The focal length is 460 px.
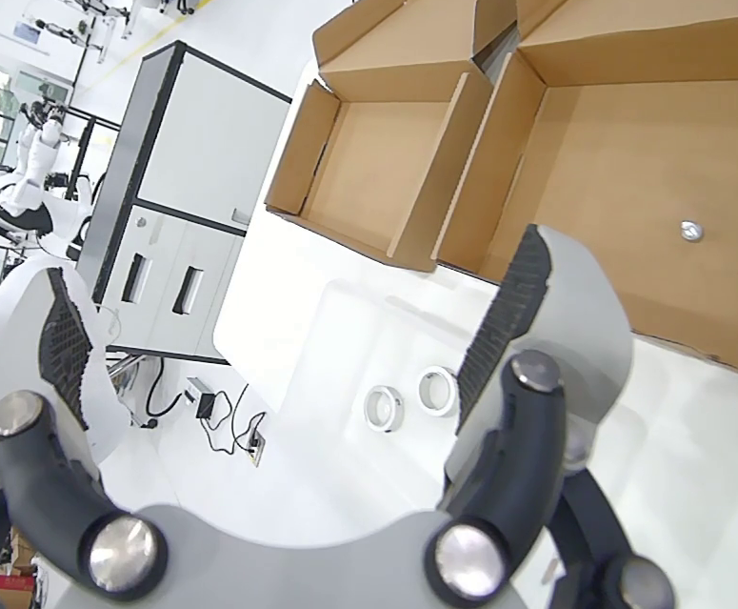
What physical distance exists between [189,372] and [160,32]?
3386 mm

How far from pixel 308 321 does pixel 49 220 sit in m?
1.838

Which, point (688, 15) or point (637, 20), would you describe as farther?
point (637, 20)

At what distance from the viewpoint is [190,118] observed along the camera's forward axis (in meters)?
0.942

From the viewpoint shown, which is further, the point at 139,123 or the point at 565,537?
the point at 139,123

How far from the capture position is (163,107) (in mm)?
893

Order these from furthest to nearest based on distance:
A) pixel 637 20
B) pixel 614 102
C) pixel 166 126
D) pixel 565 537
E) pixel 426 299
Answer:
pixel 166 126
pixel 426 299
pixel 614 102
pixel 637 20
pixel 565 537

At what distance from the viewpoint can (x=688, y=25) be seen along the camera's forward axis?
1.026 ft

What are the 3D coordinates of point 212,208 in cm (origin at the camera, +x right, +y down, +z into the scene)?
(-39.1, -22.6, 105.6)

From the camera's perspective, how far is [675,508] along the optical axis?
346 millimetres

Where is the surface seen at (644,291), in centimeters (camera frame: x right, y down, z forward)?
(20.9, -0.9, 37.7)

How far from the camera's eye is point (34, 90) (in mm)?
4673

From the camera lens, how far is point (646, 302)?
37.5 cm

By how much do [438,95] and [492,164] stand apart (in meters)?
0.166

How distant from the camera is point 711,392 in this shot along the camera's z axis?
34.0 centimetres

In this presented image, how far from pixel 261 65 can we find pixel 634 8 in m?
2.673

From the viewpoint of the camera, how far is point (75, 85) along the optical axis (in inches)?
189.54

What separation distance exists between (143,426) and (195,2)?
3543 millimetres

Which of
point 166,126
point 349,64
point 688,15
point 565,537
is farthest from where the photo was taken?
point 166,126

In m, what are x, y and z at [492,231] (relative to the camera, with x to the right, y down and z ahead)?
(0.118, -0.072, 0.472)

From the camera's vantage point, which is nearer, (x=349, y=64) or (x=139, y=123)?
(x=349, y=64)

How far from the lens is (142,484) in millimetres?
2887

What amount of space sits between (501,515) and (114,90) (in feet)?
17.086
